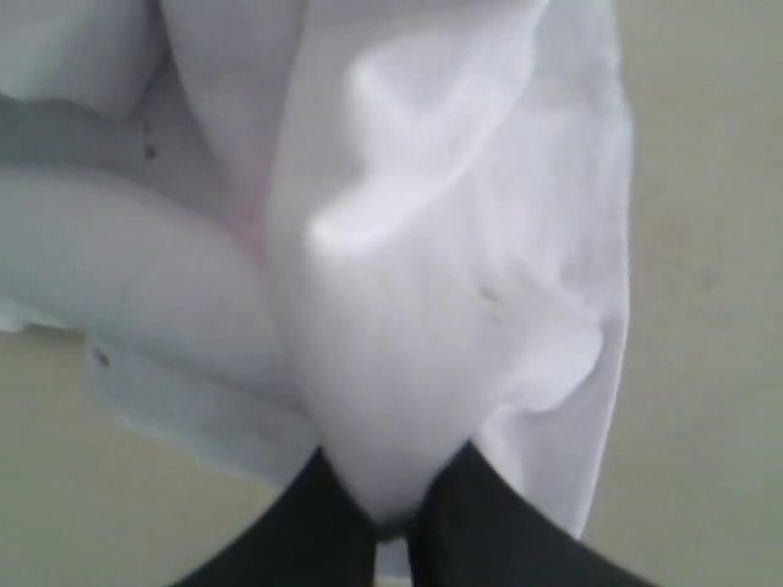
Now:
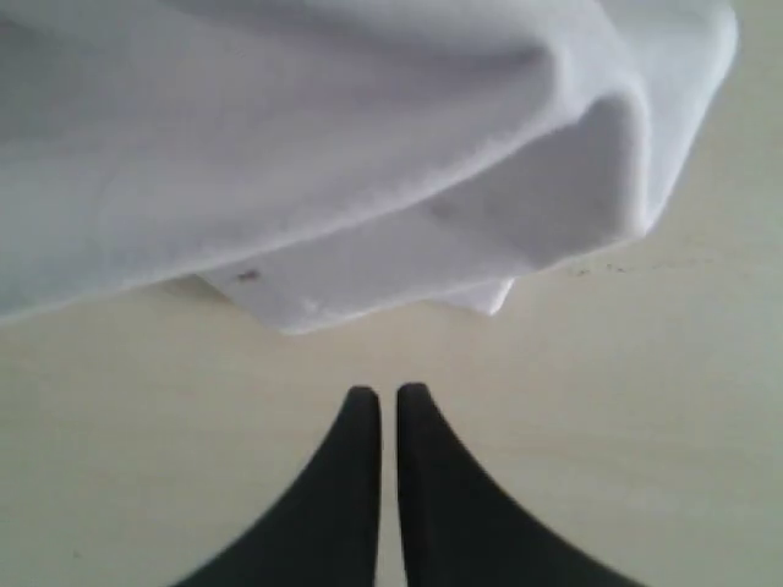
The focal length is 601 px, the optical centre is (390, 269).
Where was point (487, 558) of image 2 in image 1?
on the gripper
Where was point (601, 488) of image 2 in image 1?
out of view
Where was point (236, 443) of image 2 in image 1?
hidden
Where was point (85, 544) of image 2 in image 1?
out of view
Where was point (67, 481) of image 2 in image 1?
hidden
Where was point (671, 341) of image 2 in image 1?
out of view
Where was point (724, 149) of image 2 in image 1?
out of view
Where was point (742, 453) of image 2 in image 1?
out of view
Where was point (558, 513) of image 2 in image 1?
out of view
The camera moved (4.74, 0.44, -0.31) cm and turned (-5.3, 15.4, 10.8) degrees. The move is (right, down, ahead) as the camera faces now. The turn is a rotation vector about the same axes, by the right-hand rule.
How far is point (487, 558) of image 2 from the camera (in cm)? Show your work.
In image 1: it moves with the camera, so can't triangulate
Estimated depth ≈ 6.2 cm
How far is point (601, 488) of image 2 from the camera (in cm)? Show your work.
In image 1: out of view, so can't triangulate
Estimated depth ≈ 23.0 cm
